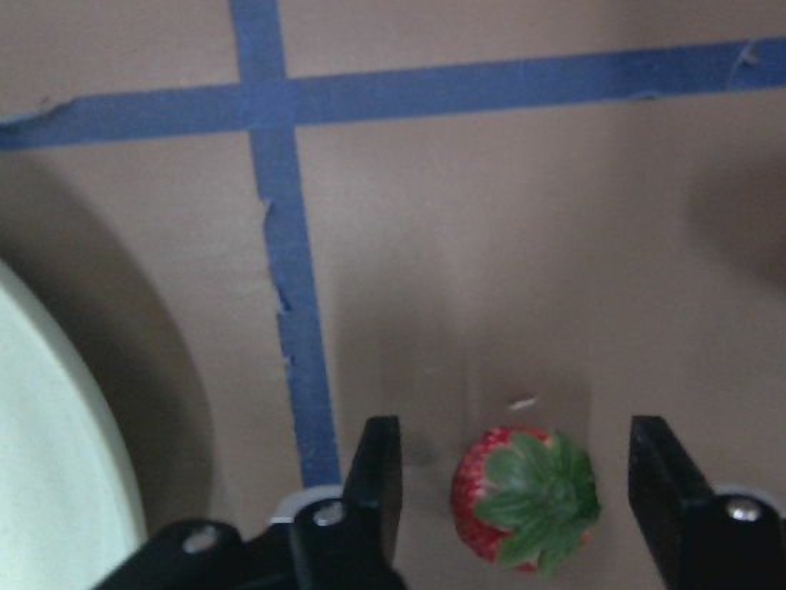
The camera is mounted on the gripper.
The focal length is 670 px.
(1) If the robot turned its wrist camera as little as possible so that the small red strawberry near (x=525, y=510) ended up dead centre, would it turn right or left?
[A] left [B] right
Solution: [B]
(2) Pulling the small red strawberry near (x=525, y=510) toward the side edge of the photo it's farthest from: left or right?
[A] left [B] right
Solution: [A]
(3) Someone sees this photo reflected in a mirror. Which half, left or right, should they look at to find the part of the plate near (x=72, y=512)?
[A] left [B] right
Solution: [B]
(4) To push the plate near (x=72, y=512) out of the shot without it ever being centred, should the camera turn right or left?
[A] right [B] left
Solution: [A]
